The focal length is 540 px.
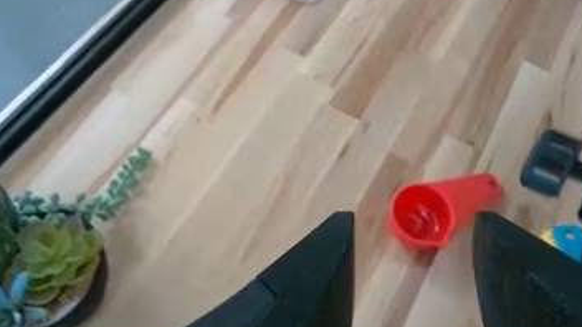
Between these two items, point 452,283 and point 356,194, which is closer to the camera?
point 452,283

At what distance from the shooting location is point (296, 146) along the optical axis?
0.556m

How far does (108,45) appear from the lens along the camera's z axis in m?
0.613

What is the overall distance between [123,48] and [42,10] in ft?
4.414

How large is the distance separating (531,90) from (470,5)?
0.141 m

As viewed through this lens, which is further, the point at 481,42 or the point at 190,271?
the point at 481,42

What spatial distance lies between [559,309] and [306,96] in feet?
1.734

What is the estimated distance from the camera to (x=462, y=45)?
61.5 centimetres

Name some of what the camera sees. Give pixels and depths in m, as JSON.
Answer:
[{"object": "small potted plant", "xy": [23, 258], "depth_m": 0.426}, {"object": "pink cup", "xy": [427, 210], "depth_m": 0.504}]

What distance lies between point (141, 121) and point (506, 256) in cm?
52.9

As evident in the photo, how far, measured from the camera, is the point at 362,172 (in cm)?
53.9

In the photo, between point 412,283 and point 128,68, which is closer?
point 412,283

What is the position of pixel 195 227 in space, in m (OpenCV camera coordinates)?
(-0.086, 0.059, 0.519)

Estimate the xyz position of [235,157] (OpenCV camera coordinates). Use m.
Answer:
(-0.053, -0.006, 0.552)

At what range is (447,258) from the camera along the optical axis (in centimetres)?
49.3

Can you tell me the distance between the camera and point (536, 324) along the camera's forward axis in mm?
72

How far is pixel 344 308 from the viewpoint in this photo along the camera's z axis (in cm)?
8.9

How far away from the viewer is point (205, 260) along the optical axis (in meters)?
0.503
